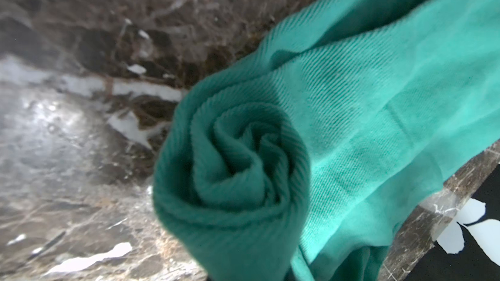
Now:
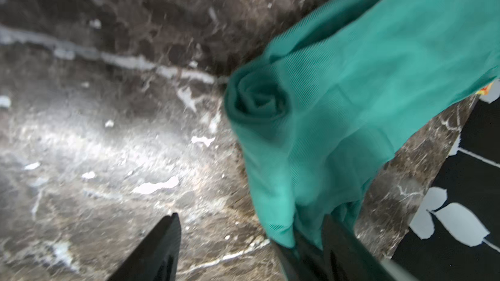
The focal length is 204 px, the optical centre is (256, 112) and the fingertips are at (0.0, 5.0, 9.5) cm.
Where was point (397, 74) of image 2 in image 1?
[480, 82]
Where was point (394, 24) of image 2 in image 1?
[496, 1]
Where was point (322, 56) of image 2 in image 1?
[379, 57]
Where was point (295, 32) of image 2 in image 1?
[328, 9]
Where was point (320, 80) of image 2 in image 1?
[367, 100]
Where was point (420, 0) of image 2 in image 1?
out of view
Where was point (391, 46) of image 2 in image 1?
[480, 39]
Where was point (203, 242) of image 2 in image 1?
out of view
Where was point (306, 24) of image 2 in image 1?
out of view
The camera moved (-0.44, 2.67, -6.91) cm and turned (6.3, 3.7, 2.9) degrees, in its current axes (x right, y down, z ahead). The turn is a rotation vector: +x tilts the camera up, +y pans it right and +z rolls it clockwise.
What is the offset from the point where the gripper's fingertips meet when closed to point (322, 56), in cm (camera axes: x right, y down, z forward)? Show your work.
Match in image 1: (379, 57)
Lens distortion: small
With the camera's turn undone = (379, 57) rotated by (-6.3, -3.7, -2.9) degrees = (357, 77)
Parallax in x = 357 - 322 = 35 px
Pixels from centre = 357 - 256 = 101 px
Depth = (focal length · move right - pixels from centre · move ahead) / parallax = (204 · (-0.44) - 101 · (-6.91)) / 35 = (-89.76 - (-697.91)) / 35 = 608.15 / 35 = 17.4 cm
Right of the camera ≈ 5.6 cm
Down from the camera ≈ -4.4 cm
Offset = (right, down, depth) - fingertips = (5.6, -4.4, 17.4) - (0.0, 5.0, 9.5) = (5.6, -9.4, 7.9) cm
Would closing now pinch that exact spot? no
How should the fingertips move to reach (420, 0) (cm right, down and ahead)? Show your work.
Match in image 1: out of view, so can't triangulate
Estimated depth ≈ 21.3 cm
Right of the camera ≈ 17.1 cm
Down from the camera ≈ -10.9 cm
Offset = (right, down, depth) - fingertips = (17.1, -10.9, 21.3) - (0.0, 5.0, 9.5) = (17.1, -15.9, 11.8) cm
Would closing now pinch that exact spot? no
